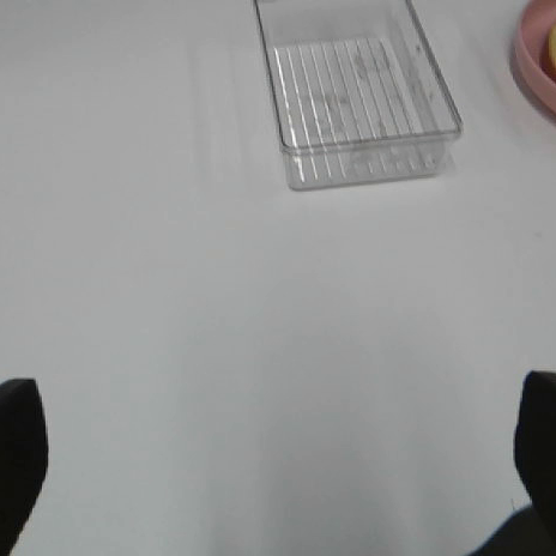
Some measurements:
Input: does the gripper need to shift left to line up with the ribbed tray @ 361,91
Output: No.
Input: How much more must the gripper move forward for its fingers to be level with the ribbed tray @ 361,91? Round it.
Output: I'd say 43 centimetres.
